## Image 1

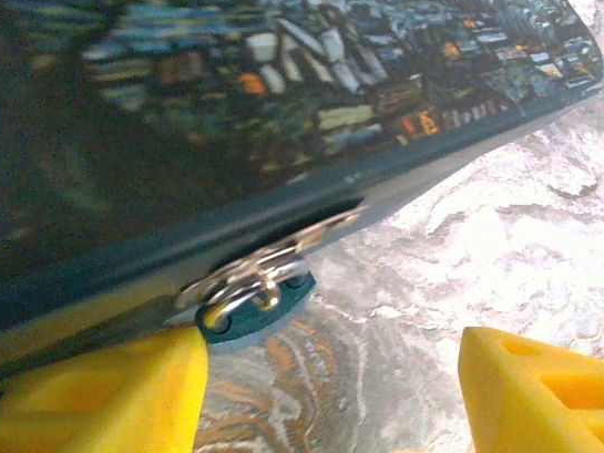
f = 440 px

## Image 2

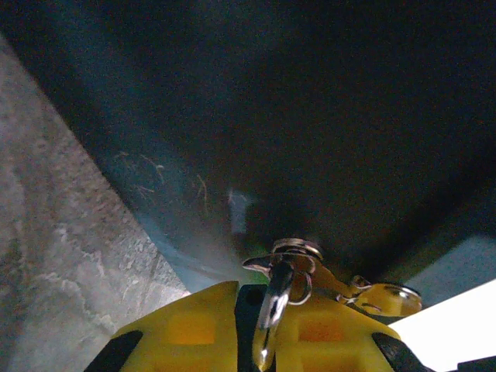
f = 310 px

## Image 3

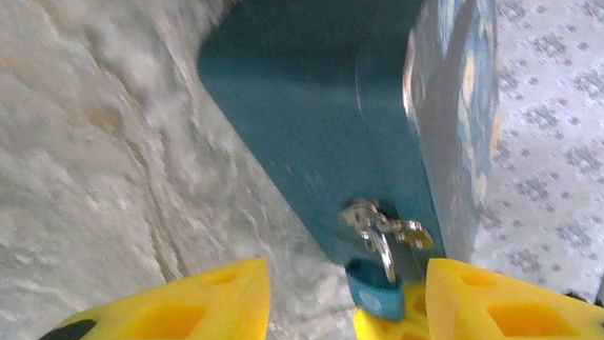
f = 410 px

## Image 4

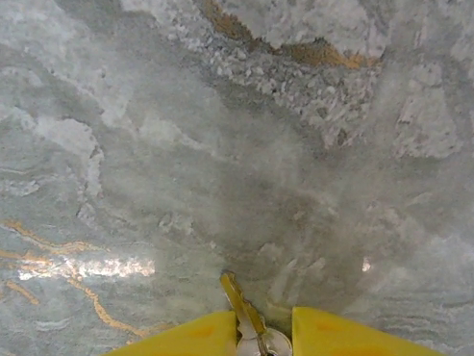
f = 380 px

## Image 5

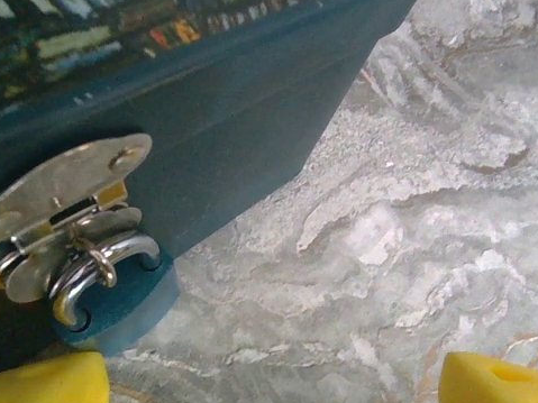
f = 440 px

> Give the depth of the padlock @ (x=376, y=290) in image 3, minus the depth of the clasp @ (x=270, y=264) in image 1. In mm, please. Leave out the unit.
90
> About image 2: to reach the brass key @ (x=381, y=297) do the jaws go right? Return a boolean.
True
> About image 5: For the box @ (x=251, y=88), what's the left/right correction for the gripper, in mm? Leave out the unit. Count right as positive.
-4
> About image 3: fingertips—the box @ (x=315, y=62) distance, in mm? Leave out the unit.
56
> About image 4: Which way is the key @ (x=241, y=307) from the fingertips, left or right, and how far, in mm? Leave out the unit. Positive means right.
-6
